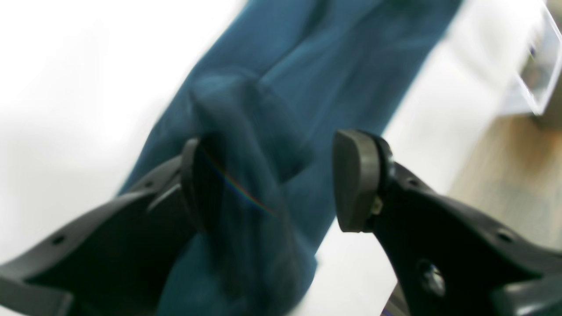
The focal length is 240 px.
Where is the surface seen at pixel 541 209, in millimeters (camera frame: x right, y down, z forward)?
(1497, 288, 1369)

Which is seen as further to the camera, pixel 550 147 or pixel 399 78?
pixel 550 147

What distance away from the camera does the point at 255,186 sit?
0.573ft

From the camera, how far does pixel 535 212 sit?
1.360 meters

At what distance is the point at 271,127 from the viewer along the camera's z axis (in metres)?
0.181

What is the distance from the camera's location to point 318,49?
192 millimetres

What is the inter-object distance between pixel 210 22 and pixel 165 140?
0.087 metres

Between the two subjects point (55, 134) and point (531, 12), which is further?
point (531, 12)

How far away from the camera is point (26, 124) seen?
13.8cm

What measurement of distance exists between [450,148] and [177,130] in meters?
0.232

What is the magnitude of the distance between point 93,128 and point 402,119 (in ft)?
0.757

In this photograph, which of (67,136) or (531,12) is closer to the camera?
(67,136)

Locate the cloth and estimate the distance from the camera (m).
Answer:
[263,132], 0.179 m

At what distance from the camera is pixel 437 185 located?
0.706ft

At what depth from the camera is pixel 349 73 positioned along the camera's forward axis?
199mm

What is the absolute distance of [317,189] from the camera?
18.8 cm

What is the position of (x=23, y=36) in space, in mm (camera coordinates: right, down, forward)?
(-152, -72, 134)

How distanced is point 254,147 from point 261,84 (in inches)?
1.91
